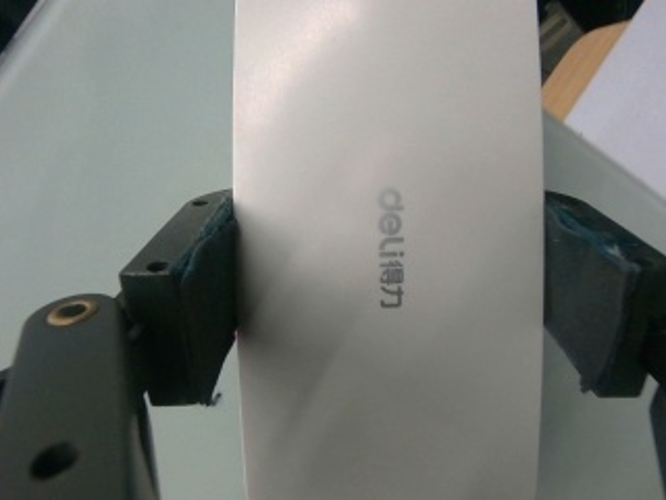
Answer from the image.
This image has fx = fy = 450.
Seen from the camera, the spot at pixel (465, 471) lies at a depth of 0.093 meters.
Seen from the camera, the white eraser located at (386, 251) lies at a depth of 0.091 meters.
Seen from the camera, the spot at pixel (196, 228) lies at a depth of 0.084 meters.
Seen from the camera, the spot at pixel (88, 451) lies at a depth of 0.048 meters.
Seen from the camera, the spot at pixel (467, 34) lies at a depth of 0.087 meters.
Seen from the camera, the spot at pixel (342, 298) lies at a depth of 0.092 meters.
